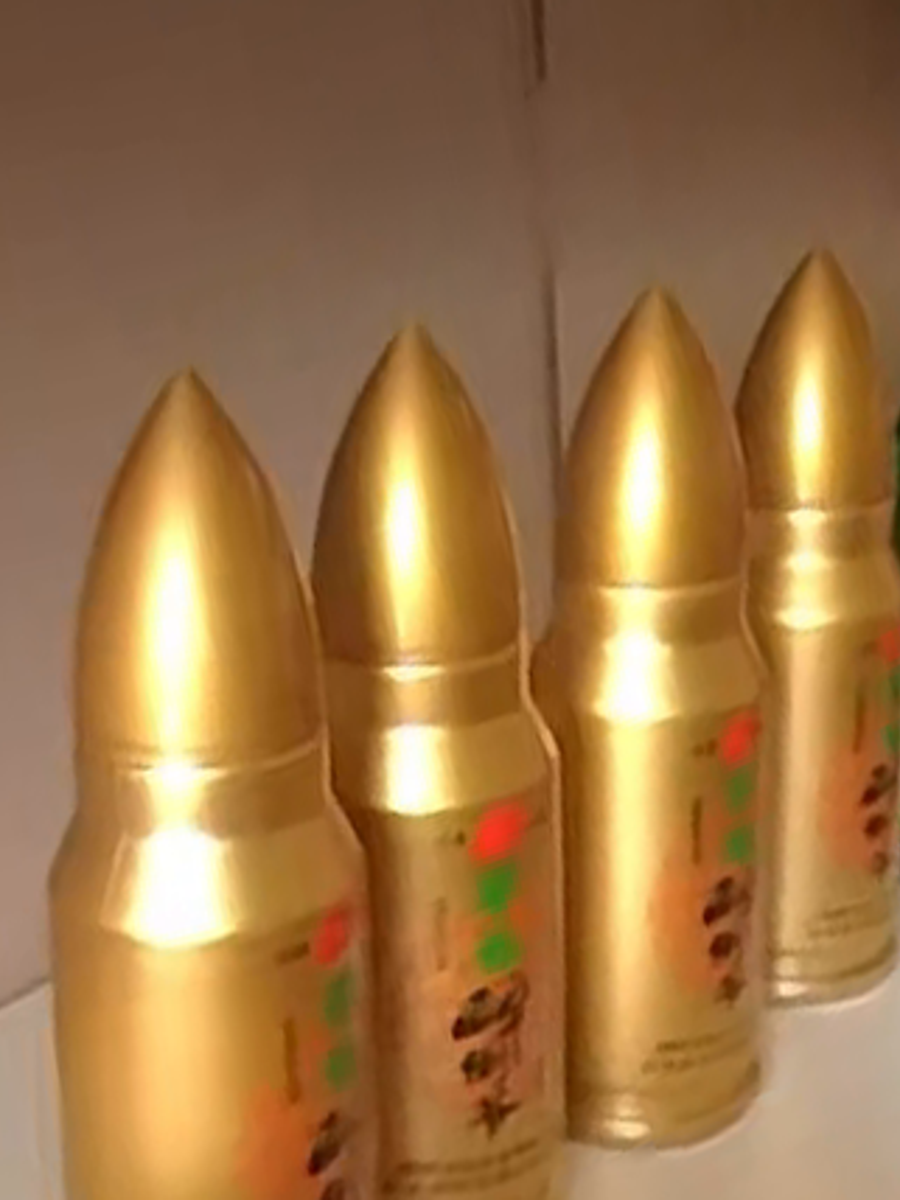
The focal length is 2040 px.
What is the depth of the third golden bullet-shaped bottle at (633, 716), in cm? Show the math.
Edge pixels: (649, 289), (649, 1150)
Physical span ≈ 25.1 cm
Span in the image = 1150 - 289 = 861 px
Distance = focal length * physical span / span in the image = 2040 * 25.1 / 861 = 59.5 cm
